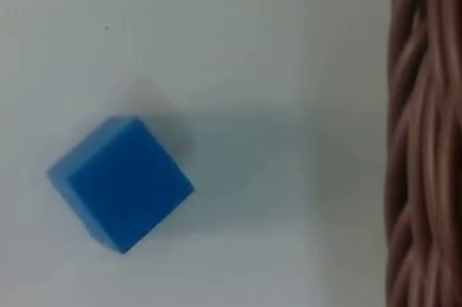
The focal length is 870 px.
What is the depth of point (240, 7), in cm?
30.2
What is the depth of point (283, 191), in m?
0.31
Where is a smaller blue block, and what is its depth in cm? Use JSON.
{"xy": [122, 182], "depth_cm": 26.4}
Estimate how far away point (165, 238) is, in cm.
29.3
